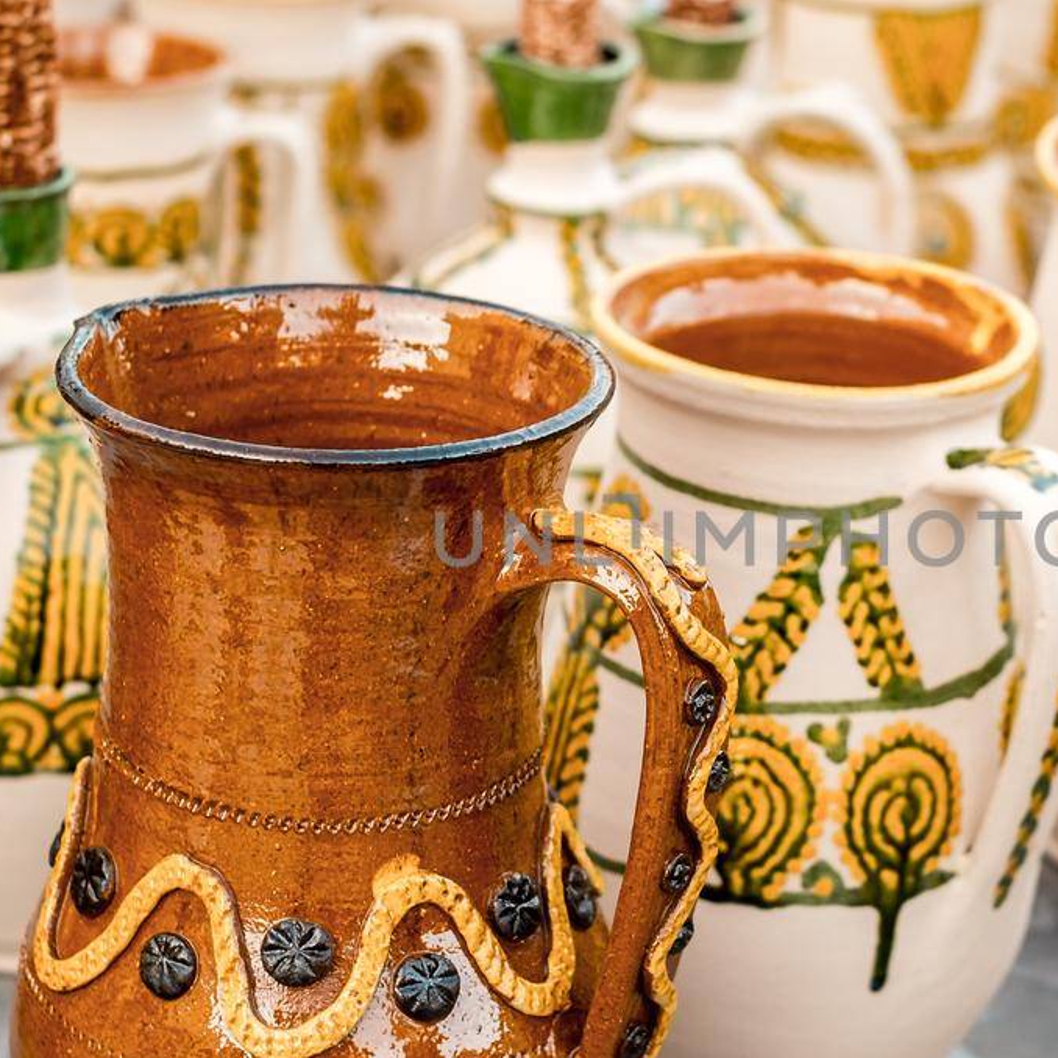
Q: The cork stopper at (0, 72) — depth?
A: 95.2 cm
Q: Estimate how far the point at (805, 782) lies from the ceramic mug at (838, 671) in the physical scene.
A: 2.7 cm
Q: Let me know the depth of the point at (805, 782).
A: 90.8 cm
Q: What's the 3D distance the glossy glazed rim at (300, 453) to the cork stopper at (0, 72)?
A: 23.8 cm
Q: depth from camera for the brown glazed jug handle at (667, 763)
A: 78.9 cm
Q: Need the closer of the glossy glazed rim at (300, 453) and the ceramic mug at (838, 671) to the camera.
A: the glossy glazed rim
